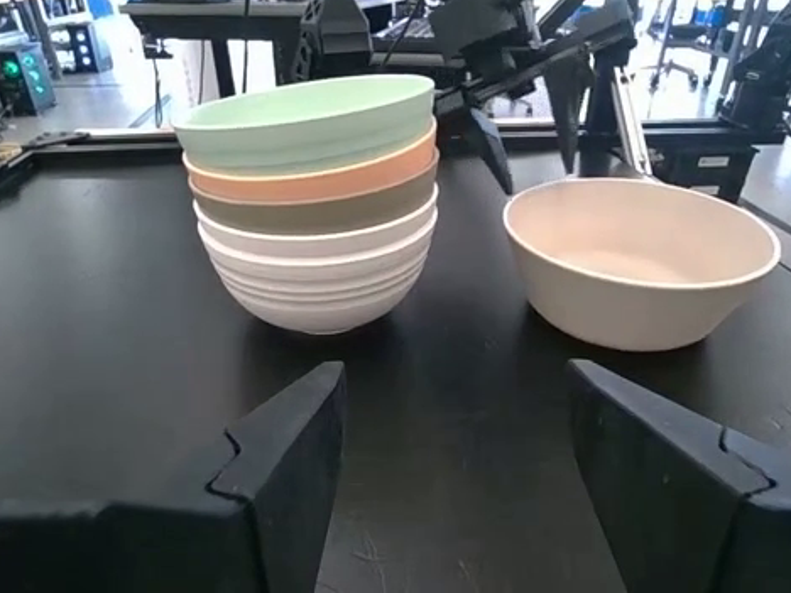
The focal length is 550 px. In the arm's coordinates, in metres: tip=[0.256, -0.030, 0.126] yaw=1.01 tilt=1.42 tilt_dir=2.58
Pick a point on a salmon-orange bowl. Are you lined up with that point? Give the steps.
Salmon-orange bowl: at (364, 178)
Spot straight below the gripper: below the picture
Offset right in the picture ≈ -0.035 m
Offset up in the picture ≈ 0.197 m
Picture right, in the arm's axes = (cos(yaw), sin(yaw)) = (cos(1.01), sin(1.01)) = (0.532, 0.847)
Picture up, in the arm's axes = (-sin(yaw), cos(yaw)) = (-0.847, 0.532)
Move = offset right × picture right + offset up × picture up = -0.035 × (0.532, 0.847) + 0.197 × (-0.847, 0.532) = (-0.185, 0.075) m
Target = tip + move = (0.256, -0.030) + (-0.185, 0.075) = (0.071, 0.045) m
Distance to move = √((-0.185)² + 0.075²) = 0.200 m
Lined up (within 0.02 m)? 0.200 ≥ 0.02, so no
